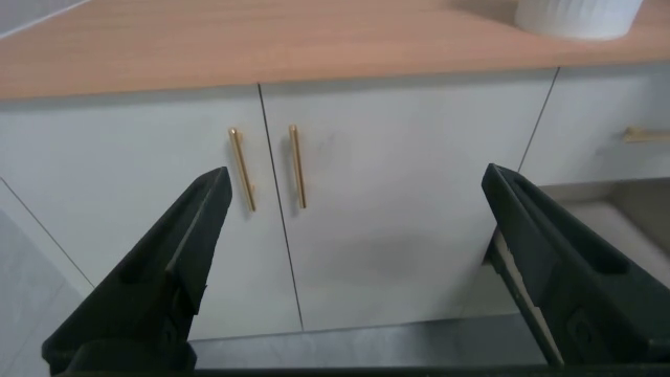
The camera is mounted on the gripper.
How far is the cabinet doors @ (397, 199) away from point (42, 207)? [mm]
roughly 555 mm
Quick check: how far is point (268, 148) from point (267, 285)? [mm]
roughly 344 mm
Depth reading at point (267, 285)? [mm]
roughly 715 mm
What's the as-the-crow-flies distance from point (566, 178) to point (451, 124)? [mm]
roughly 265 mm
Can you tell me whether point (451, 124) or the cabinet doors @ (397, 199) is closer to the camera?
point (451, 124)
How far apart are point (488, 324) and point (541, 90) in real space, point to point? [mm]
roughly 724 mm
